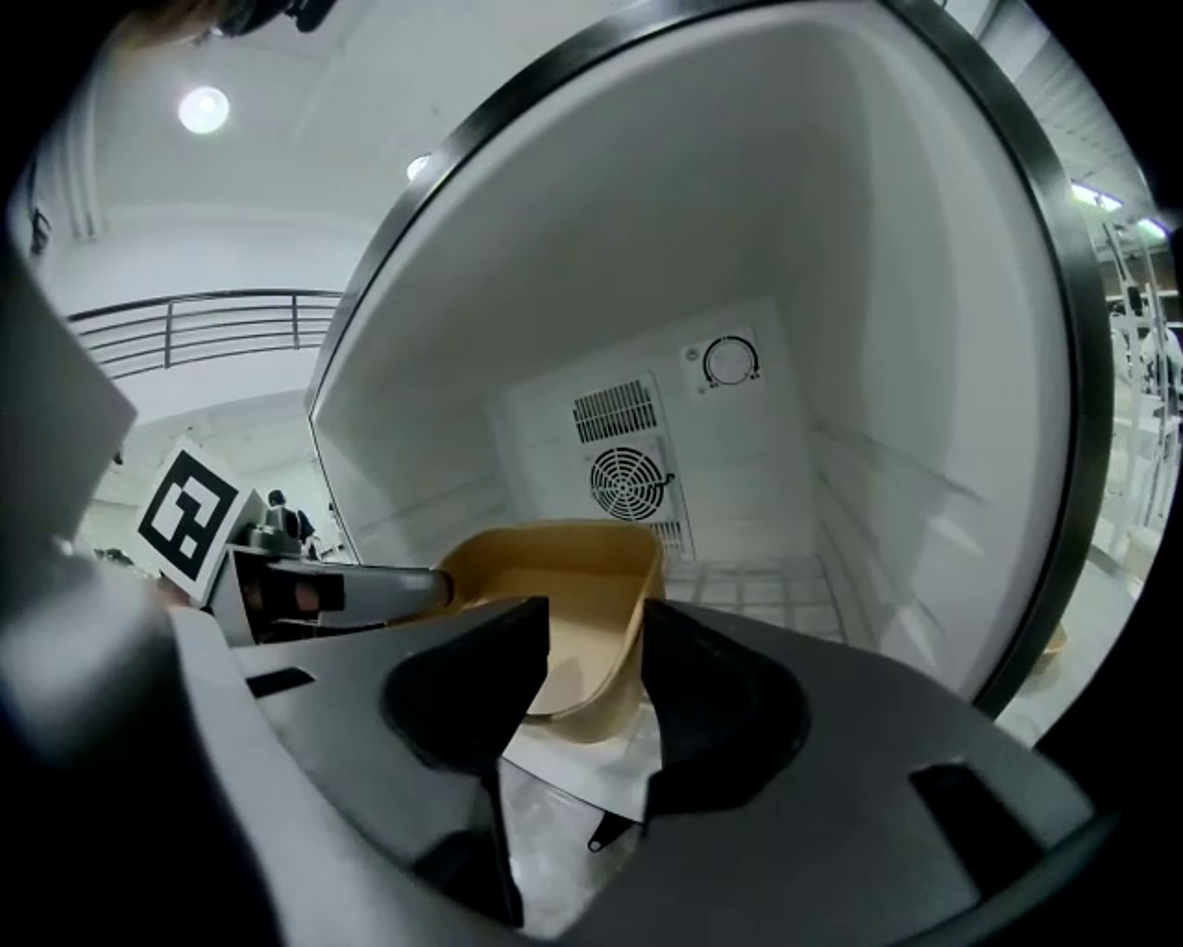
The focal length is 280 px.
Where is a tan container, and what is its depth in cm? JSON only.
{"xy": [618, 570], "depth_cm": 14.5}
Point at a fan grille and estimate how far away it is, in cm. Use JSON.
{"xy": [625, 481], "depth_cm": 27.6}
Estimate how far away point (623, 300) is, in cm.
17.1
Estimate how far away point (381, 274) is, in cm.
7.8
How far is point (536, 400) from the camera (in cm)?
31.6
